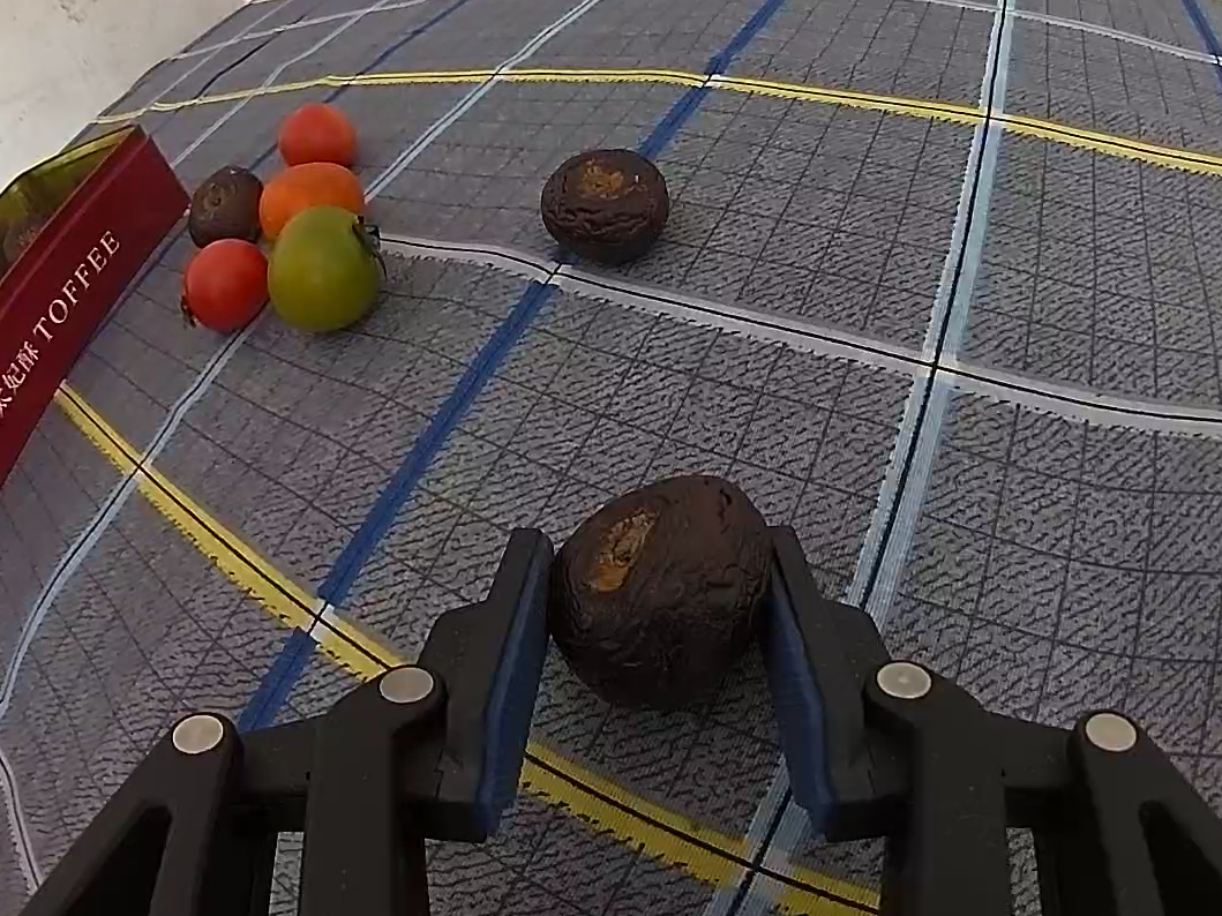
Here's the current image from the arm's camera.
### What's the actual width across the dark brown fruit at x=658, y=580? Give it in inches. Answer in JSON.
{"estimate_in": 1.5}

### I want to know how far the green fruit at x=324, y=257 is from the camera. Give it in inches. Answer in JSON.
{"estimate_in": 7.1}

